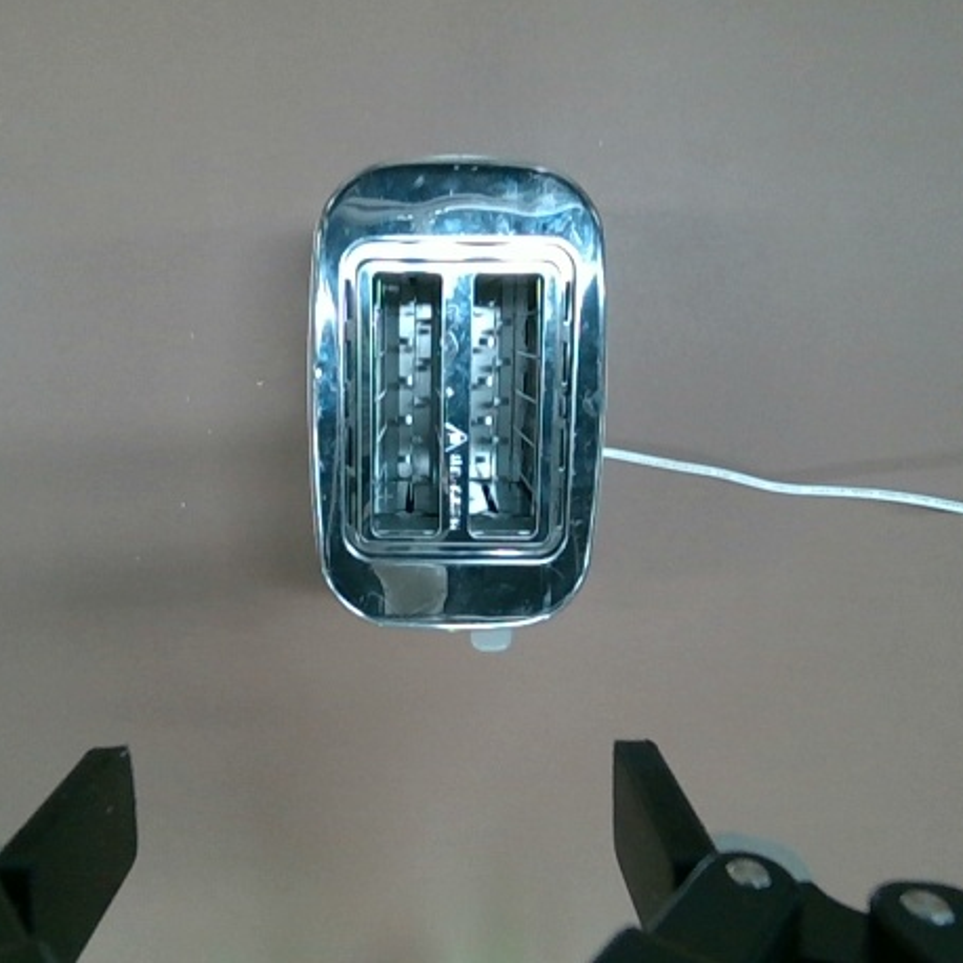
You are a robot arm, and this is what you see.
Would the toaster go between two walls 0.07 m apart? no
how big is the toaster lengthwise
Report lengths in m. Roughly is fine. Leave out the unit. 0.25
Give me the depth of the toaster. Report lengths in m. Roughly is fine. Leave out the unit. 0.43
